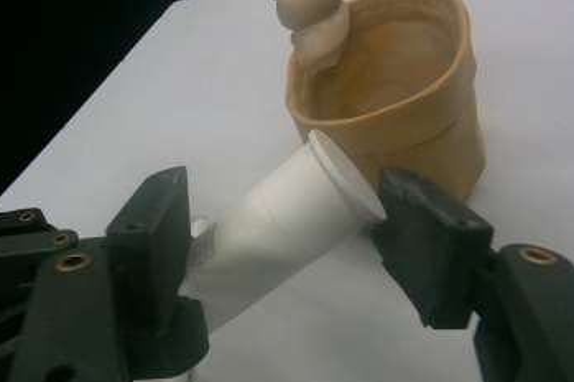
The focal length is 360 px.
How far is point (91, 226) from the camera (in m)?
0.292
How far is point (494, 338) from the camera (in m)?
0.067
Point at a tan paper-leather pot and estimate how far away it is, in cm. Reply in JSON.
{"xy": [411, 81], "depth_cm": 18.1}
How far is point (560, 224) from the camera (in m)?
0.139
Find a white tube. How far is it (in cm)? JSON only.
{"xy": [313, 203], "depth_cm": 8.6}
